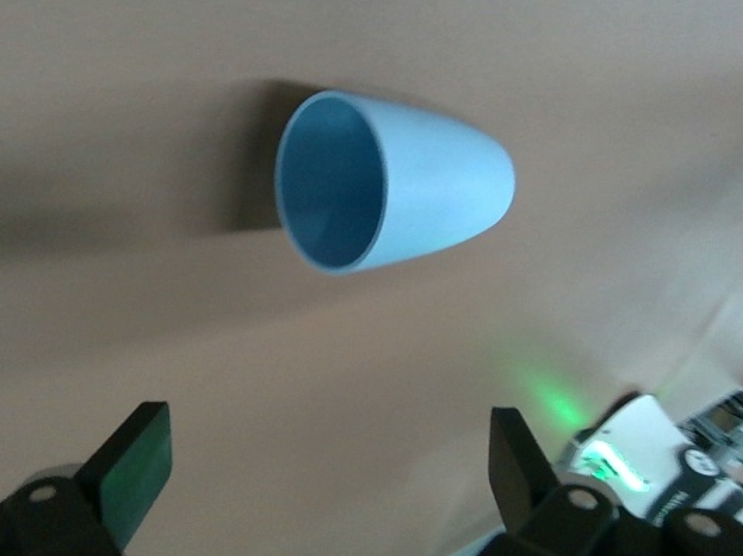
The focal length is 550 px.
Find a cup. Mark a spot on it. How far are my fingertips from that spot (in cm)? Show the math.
Where the fingertips would meet: at (330, 436), depth ~ 16.4 cm
Cup: at (401, 178), depth ~ 21.4 cm
Ahead = object depth - fingertip depth = 21.4 - 16.4 = 5.0 cm
Right of the fingertips ~ 2.5 cm
Down from the fingertips ~ -8.3 cm
Straight-line distance = sqrt(ahead**2 + right**2 + down**2) = sqrt(5.0**2 + 2.5**2 + (-8.3)**2) = 10.0 cm
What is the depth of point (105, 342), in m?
0.262
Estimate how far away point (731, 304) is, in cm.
83.8
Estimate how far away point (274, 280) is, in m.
0.300
